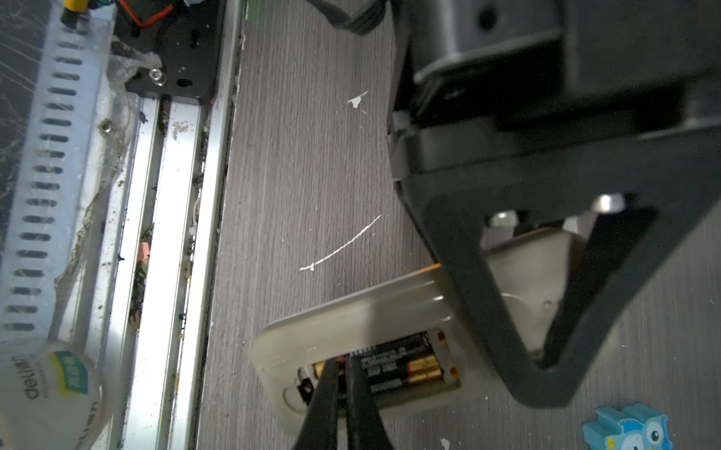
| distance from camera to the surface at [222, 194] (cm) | 20.5 |
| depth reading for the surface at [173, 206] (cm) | 19.2 |
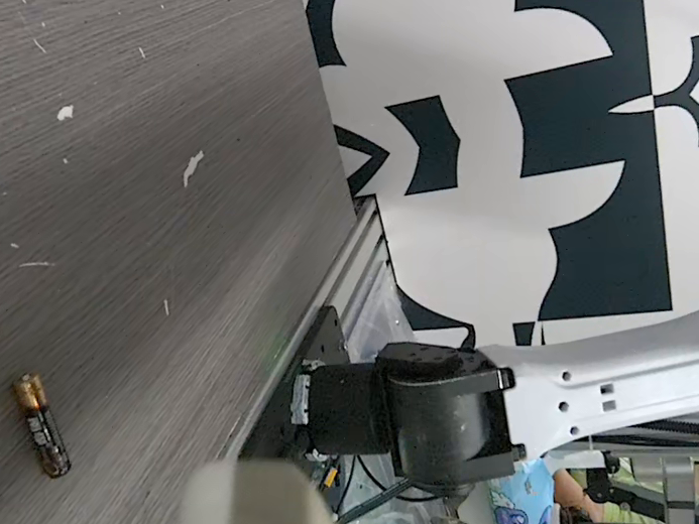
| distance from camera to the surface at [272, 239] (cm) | 51.8 |
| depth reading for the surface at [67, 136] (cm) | 31.1 |
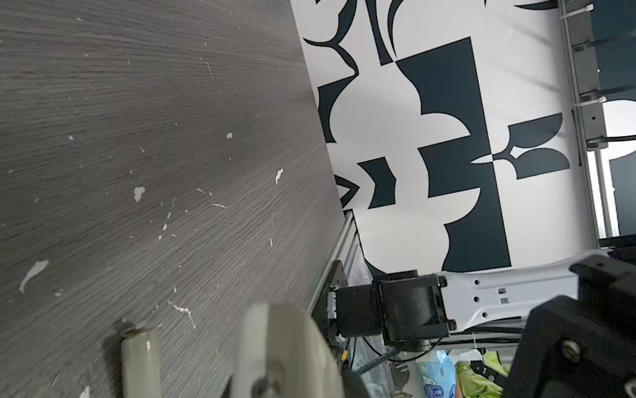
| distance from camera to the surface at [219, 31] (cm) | 36.1 |
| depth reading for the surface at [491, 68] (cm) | 67.3 |
